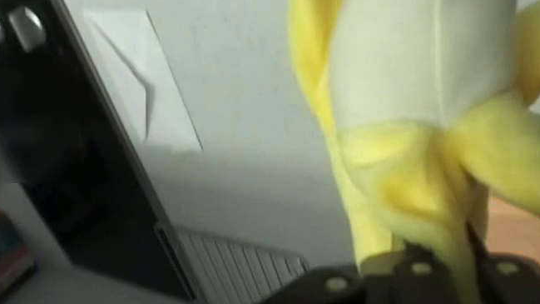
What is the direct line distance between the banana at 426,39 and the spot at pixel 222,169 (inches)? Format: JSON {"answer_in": 21.1}
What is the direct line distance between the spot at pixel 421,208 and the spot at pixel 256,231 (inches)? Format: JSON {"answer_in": 22.6}
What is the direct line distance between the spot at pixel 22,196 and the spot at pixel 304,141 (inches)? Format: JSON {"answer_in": 23.8}
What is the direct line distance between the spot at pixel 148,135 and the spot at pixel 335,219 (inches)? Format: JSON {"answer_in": 9.3}
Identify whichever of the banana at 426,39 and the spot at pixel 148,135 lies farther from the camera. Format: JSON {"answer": "spot at pixel 148,135"}
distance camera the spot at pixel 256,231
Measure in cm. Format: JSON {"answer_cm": 70.7}
